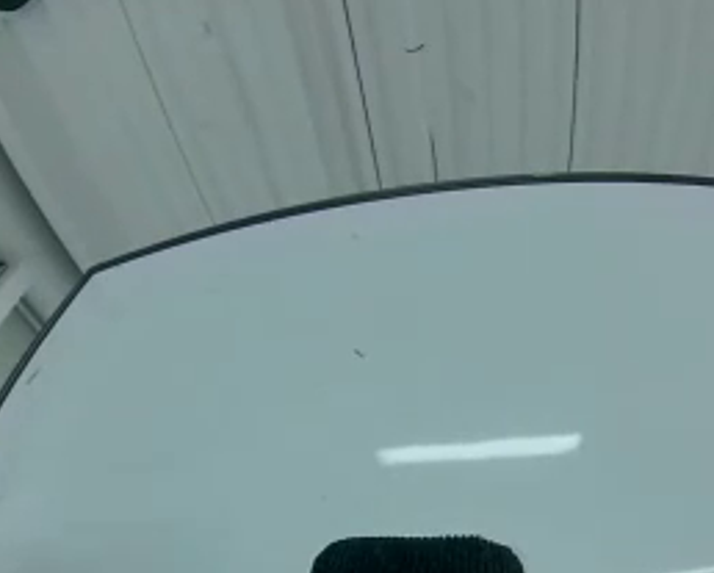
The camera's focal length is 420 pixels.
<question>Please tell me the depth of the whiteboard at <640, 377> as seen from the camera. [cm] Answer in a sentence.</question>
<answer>It's roughly 23.6 centimeters from the lens.</answer>
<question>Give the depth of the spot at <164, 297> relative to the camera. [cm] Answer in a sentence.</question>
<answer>The spot at <164, 297> sits about 49.9 centimeters away.</answer>
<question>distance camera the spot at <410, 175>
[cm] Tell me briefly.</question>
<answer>175.2 centimeters or so.</answer>
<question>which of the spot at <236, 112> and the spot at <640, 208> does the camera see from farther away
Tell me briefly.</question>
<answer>Farther: the spot at <236, 112></answer>
